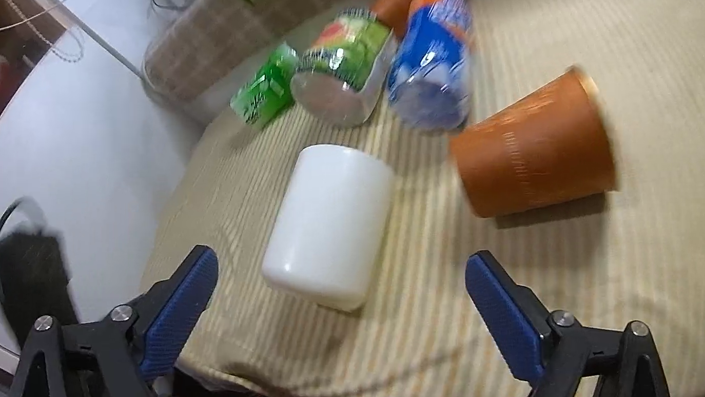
Input: Which side edge of the image, right or left, would the orange cup at (545, 150) reach first if pushed sideways along the shortest route out?
Output: right
Input: Supposing the image were spun a quarter turn twice, would the orange cup at (545, 150) lie to the right or left of the white cup at (328, 231)?
Output: left
